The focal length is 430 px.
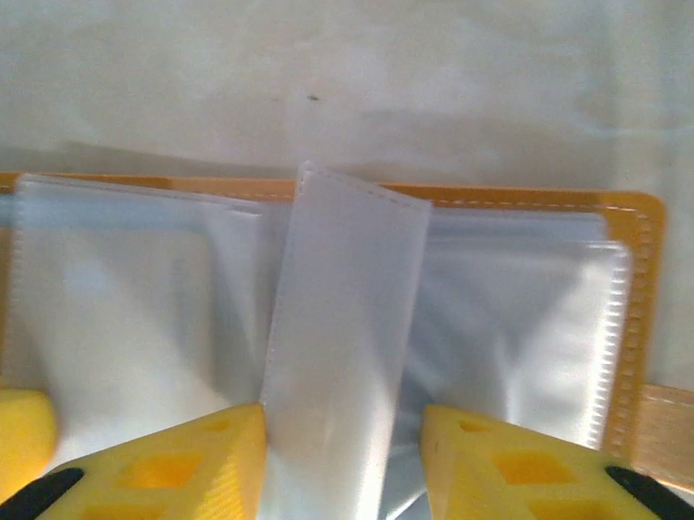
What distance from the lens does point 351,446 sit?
0.085 m

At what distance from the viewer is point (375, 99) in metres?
0.091

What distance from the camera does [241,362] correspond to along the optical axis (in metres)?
0.090

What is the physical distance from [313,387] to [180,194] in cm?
5.1

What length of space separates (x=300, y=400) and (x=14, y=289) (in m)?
0.070

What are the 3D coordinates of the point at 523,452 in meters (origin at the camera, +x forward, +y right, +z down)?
(0.070, 0.029, 0.031)

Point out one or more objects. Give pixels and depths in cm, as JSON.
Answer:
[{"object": "holder", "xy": [640, 282], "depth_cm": 8.8}]

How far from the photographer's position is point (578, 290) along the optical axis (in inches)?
3.47

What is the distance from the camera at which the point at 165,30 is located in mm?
95

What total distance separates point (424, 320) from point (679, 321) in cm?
5.4

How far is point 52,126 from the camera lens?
0.100 metres

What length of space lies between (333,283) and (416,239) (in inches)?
0.71

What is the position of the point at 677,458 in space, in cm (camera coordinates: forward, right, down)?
(9.1, 7.1, 4.2)

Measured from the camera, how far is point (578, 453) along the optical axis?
0.224ft

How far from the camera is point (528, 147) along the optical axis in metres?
0.088
